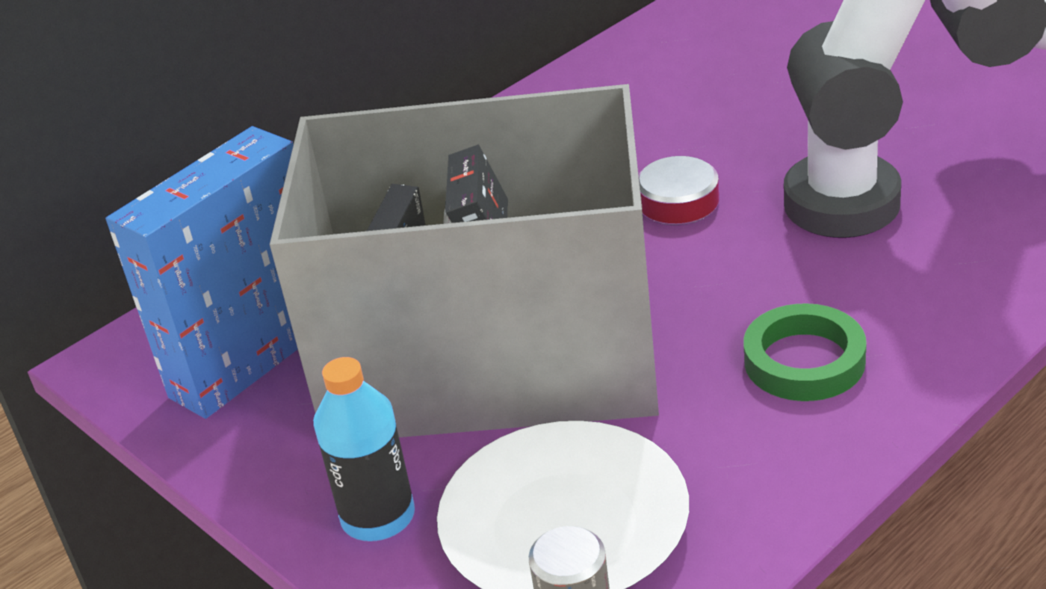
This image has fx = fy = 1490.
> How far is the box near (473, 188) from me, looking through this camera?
1.2 m
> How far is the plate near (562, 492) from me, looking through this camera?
1.2 m
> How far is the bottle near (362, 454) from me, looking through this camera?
1.2 m
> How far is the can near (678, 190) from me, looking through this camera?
1.5 m
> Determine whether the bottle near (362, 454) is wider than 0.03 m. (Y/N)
Y
